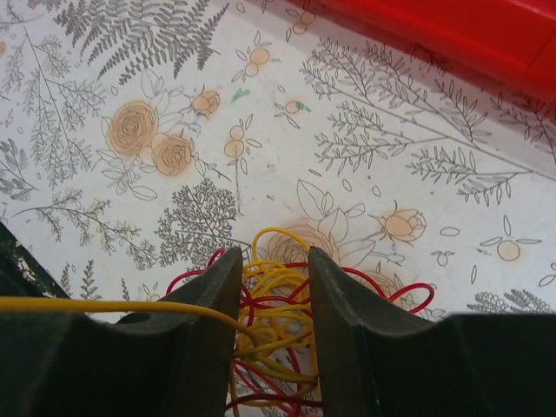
**Question:** Which way to the red tray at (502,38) from the tool tip, left or right?
**Answer:** Right

**Question:** How far forward must the end effector still travel before its fingertips draw level with the red tray?
**Answer:** 5.9 centimeters

